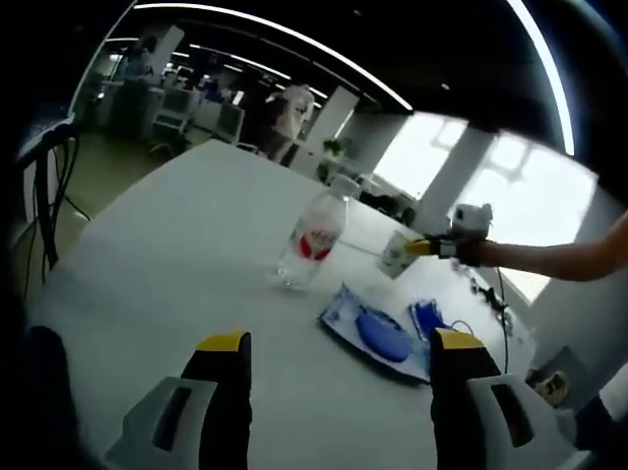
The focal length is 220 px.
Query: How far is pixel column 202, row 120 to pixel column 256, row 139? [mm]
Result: Looks like 2749 millimetres.
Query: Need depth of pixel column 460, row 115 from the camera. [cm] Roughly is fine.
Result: 271 centimetres or so.
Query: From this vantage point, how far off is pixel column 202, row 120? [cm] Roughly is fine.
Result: 392 centimetres from the camera.
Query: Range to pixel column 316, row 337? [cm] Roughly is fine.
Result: About 26 centimetres.
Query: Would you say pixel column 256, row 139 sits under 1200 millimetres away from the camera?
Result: no
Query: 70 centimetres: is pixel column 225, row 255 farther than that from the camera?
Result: no
